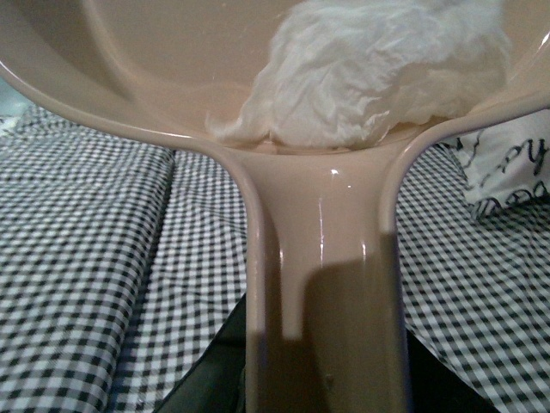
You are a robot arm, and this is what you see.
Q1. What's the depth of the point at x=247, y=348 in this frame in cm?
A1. Along the camera's viewing axis, the point at x=247, y=348 is 6.6 cm out.

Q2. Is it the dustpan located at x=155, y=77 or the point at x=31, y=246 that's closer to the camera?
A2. The dustpan located at x=155, y=77 and the point at x=31, y=246 differ in depth, and the closer of them is the dustpan located at x=155, y=77.

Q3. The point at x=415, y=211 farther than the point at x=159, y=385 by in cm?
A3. The distance from the camera to the point at x=415, y=211 exceeds that to the point at x=159, y=385 by 27.1 cm.

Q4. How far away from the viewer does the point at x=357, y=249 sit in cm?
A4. The depth of the point at x=357, y=249 is 7.8 cm.

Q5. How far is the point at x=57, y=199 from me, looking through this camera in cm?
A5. The camera is separated from the point at x=57, y=199 by 64.9 cm.

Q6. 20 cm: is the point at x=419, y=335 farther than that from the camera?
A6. yep

